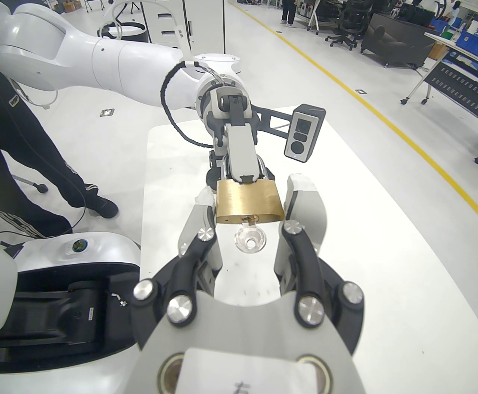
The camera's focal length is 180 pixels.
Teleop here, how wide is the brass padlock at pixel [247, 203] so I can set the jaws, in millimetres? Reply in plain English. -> The brass padlock at pixel [247, 203] measures 27 millimetres across.
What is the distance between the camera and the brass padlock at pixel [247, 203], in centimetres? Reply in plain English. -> From the viewpoint of this photo, the brass padlock at pixel [247, 203] is 12.3 centimetres away.
